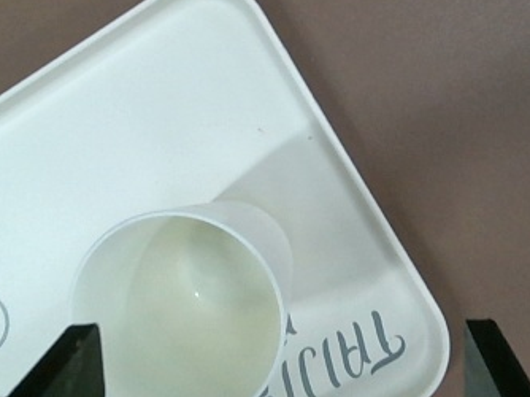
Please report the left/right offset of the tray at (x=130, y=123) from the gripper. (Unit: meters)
My estimate is 0.080 meters left.

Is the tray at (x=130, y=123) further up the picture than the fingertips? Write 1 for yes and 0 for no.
1.

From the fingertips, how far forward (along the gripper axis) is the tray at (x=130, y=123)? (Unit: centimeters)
Looks like 13.7 centimeters.

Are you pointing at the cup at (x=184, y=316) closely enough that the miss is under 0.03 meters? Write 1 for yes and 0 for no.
0

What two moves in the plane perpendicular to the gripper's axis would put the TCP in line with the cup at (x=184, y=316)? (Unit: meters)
It's 0.050 meters left and 0.046 meters down in the gripper's frame.

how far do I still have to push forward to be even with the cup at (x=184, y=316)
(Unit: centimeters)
Around 10.5 centimeters to go.

